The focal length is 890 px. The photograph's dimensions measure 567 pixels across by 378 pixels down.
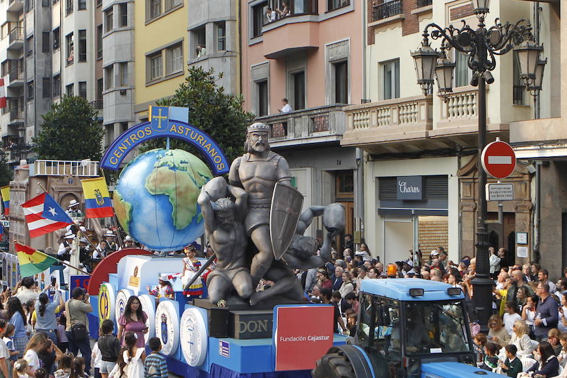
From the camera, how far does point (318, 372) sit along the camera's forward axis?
1008 cm

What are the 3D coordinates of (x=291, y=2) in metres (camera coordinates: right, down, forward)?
(0.26, -6.39, 30.67)

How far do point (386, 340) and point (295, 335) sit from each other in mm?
2791

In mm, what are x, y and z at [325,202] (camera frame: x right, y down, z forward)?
(1421, 446, 30027)

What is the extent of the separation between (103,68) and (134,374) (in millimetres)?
38677

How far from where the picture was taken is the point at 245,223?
13.2m

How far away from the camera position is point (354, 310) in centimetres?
1582

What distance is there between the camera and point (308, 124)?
29433mm

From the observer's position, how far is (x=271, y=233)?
12.6 metres

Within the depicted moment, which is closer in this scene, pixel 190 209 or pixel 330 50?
pixel 190 209

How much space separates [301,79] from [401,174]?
23.6 ft

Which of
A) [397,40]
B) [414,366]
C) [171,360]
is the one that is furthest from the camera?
[397,40]

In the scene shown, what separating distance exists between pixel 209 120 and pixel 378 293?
17.7 meters

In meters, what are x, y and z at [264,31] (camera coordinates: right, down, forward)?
(-0.67, -5.63, 31.99)

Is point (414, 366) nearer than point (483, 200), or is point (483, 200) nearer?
point (414, 366)

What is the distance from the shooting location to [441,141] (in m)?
23.3

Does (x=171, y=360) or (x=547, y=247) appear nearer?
(x=171, y=360)

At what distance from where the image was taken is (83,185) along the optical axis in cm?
2104

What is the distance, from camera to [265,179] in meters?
13.0

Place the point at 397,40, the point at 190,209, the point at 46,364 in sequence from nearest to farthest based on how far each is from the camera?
the point at 46,364 → the point at 190,209 → the point at 397,40

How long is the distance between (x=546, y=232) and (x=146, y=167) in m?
9.14

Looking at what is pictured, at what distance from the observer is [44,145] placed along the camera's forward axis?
42.1m

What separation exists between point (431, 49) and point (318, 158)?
46.9ft
